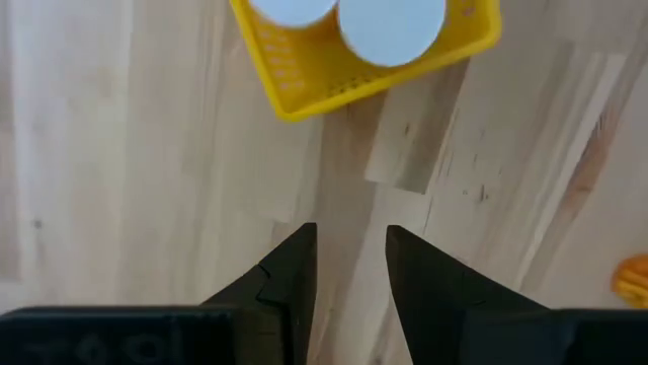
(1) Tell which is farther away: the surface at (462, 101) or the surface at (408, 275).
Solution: The surface at (462, 101) sits farther back.
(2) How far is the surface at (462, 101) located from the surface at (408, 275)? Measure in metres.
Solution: Roughly 0.16 m in a straight line.
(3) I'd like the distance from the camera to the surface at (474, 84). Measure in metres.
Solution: It's 0.21 m away.
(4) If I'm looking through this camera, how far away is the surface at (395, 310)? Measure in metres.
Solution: The camera is 0.26 m from the surface at (395, 310).
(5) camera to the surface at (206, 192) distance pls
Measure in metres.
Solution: 0.24 m, roughly.
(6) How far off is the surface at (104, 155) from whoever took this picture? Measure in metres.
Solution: About 0.24 m from the camera.
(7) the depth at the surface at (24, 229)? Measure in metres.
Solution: I'd estimate 0.26 m.
